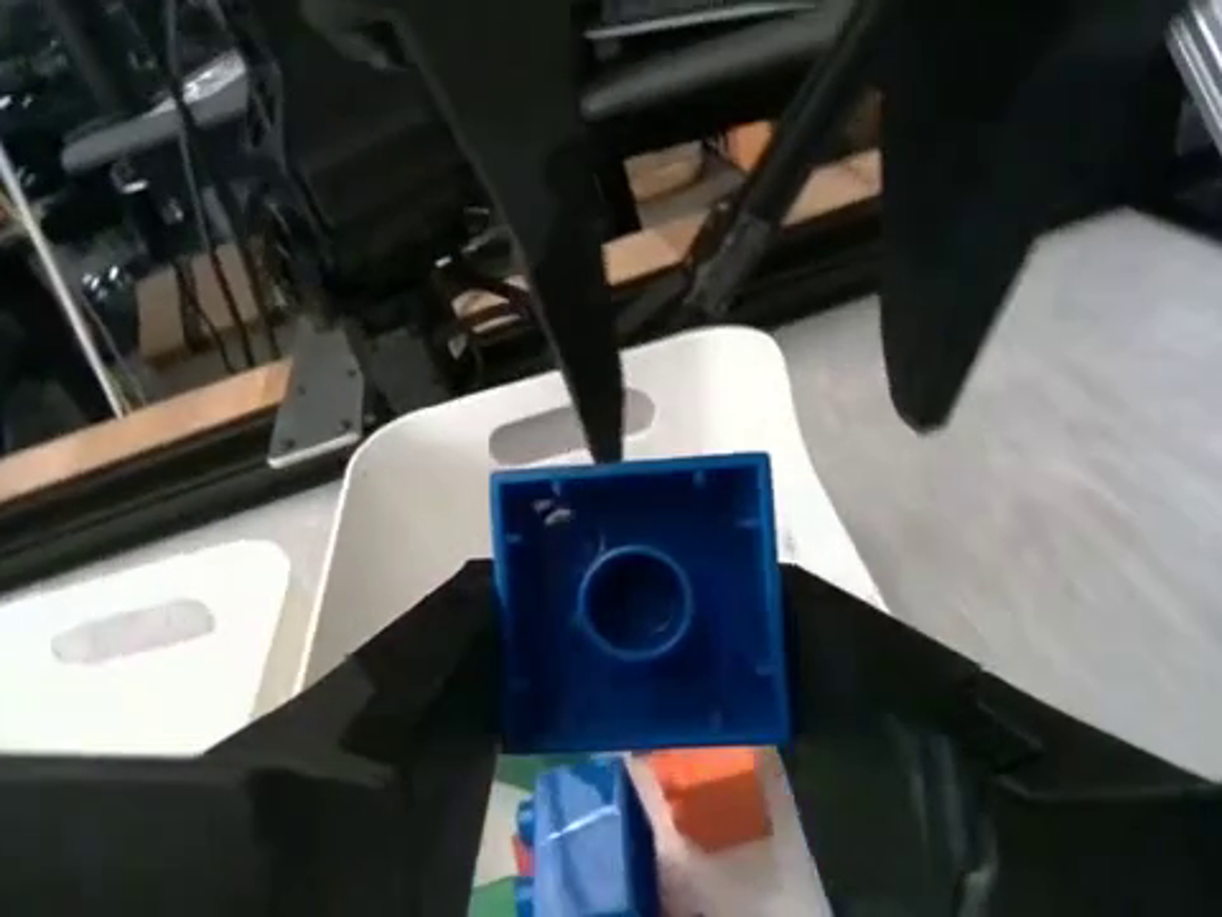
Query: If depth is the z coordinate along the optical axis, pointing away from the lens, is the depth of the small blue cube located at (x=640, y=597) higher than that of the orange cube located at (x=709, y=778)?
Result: no
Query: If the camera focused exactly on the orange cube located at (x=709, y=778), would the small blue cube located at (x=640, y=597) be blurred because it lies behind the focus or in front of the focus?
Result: in front of the focus
